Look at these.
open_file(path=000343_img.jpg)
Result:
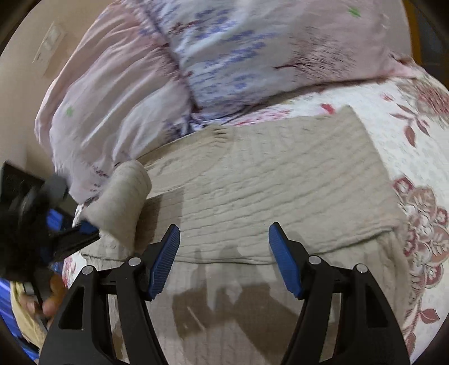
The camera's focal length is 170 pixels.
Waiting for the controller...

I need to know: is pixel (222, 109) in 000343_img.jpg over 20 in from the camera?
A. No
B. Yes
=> A
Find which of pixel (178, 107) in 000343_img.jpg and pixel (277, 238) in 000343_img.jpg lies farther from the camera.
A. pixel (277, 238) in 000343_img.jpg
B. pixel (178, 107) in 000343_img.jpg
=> B
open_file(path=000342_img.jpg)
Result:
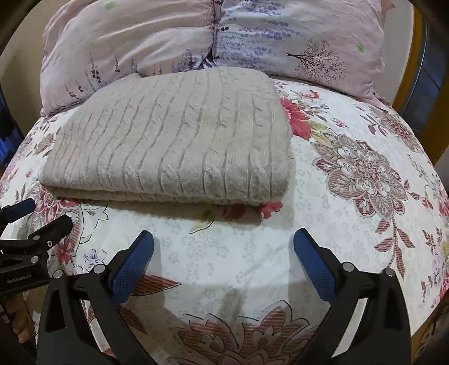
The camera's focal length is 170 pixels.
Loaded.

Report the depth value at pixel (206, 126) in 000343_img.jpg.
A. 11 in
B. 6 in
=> A
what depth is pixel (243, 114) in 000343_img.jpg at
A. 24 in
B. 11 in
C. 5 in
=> B
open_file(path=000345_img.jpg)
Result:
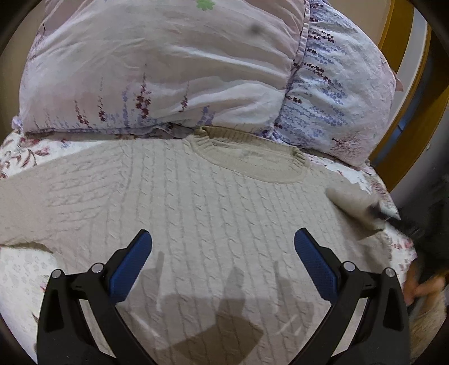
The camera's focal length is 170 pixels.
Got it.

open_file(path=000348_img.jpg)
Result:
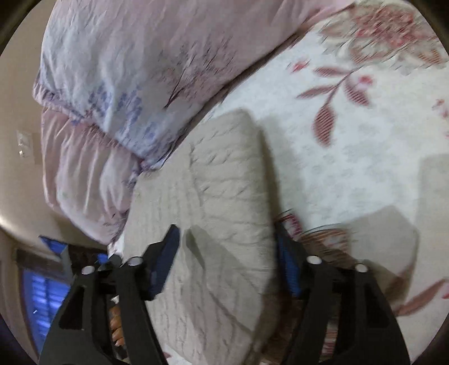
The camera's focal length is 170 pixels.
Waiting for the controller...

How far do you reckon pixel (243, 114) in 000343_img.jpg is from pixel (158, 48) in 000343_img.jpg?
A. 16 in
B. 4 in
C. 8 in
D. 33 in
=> C
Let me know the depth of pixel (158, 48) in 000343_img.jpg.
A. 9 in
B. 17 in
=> A
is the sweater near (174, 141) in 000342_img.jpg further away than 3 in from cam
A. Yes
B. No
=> A
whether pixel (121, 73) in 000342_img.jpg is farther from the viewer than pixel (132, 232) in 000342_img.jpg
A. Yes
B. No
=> A
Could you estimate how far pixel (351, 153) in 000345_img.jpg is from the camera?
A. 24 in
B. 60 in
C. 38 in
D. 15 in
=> D
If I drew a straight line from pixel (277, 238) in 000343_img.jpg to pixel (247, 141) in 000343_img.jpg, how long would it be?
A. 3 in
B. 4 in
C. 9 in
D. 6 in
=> D
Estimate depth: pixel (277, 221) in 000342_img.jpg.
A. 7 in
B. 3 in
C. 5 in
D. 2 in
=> C
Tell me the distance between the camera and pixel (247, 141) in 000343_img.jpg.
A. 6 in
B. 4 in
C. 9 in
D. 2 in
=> C
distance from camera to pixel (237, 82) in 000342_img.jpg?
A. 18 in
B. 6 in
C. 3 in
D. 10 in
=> B
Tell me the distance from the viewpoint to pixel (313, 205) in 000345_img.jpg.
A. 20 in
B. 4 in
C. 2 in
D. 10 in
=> D
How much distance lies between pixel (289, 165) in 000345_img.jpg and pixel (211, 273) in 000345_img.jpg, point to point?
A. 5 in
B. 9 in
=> B
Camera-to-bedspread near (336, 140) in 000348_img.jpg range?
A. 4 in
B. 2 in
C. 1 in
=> A
